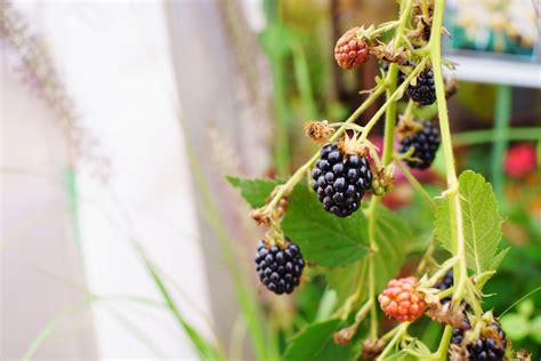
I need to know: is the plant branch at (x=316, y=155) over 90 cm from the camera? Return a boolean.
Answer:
False
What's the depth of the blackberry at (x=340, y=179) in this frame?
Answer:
Around 36.1 cm
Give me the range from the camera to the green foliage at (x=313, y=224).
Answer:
Around 44.3 cm
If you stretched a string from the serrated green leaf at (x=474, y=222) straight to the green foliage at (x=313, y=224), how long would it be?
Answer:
Around 8.9 cm
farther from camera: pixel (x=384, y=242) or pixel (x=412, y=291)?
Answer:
Pixel (x=384, y=242)
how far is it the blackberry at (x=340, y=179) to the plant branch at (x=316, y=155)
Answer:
Around 1.7 cm
